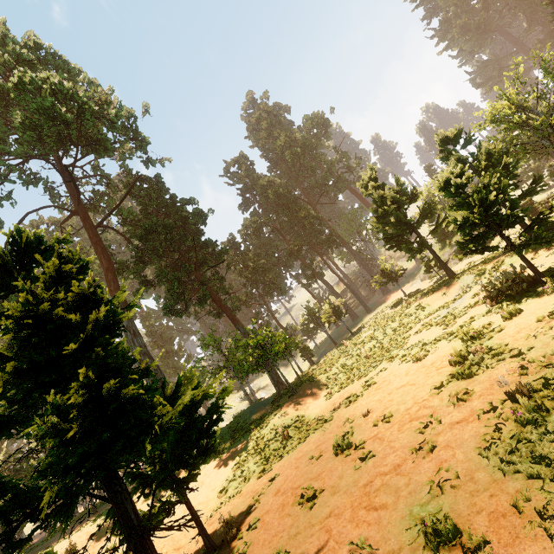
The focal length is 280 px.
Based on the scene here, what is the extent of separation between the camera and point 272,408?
1975 centimetres

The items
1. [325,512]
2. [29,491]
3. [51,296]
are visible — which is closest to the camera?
[51,296]

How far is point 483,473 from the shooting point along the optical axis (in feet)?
16.4

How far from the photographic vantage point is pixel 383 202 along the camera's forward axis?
2252 cm

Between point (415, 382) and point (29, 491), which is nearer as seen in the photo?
point (29, 491)

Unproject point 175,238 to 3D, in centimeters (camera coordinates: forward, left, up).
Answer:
(2791, 1025, 388)

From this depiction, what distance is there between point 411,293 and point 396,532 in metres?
30.9

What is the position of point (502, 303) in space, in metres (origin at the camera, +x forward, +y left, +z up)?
(11.90, -9.69, -1.13)

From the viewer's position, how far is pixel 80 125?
87.0 feet

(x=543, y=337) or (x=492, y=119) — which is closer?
(x=543, y=337)

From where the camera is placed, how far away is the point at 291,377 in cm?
4759

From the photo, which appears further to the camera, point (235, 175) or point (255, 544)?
point (235, 175)

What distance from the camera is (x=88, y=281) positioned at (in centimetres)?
417

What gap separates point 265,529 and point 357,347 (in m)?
14.8

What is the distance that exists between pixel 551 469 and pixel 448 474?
175cm

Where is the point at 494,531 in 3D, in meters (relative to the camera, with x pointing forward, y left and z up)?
(4.01, -3.15, -3.68)

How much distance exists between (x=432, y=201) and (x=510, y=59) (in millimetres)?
81784

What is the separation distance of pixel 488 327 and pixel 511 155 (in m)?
16.6

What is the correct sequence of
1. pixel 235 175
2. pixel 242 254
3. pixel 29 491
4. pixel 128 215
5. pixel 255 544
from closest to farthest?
pixel 29 491 < pixel 255 544 < pixel 128 215 < pixel 242 254 < pixel 235 175

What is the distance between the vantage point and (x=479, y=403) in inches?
271

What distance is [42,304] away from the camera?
13.1 ft

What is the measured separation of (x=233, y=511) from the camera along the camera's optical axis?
10.4m

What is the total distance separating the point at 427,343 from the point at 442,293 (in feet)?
25.1
